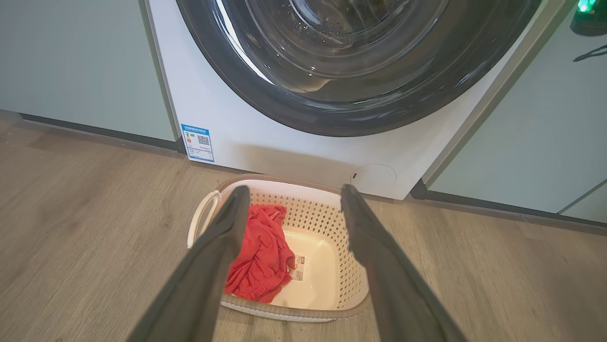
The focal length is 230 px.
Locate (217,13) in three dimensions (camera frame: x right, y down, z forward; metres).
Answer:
(-0.131, -0.235, 0.355)

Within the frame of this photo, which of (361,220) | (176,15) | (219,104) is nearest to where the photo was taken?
(361,220)

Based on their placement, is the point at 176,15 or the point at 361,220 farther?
the point at 176,15

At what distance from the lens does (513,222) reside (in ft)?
2.309

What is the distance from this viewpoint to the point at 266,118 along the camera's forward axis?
0.508 metres

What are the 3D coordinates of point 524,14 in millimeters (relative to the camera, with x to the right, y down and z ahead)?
(286, -194, 281)

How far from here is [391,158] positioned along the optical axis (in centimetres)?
54.3

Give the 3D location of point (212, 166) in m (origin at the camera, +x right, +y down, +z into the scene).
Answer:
(-0.259, 0.003, 0.677)

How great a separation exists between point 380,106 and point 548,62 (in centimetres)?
27.9

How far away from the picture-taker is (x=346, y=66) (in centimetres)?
42.1

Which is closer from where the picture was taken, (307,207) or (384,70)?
(384,70)

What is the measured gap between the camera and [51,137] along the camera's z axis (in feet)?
2.221

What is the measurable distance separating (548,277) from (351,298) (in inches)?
23.66

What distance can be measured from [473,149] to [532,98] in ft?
0.452

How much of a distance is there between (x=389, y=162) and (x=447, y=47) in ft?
0.896

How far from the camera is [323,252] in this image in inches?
20.90

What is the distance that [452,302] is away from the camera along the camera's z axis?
502 millimetres

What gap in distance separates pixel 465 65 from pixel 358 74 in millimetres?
161

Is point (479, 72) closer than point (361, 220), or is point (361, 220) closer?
point (361, 220)

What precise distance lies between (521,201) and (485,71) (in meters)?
0.490

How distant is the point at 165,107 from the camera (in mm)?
527

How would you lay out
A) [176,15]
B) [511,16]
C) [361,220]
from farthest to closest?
[176,15] → [511,16] → [361,220]

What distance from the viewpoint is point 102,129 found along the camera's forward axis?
61.7cm
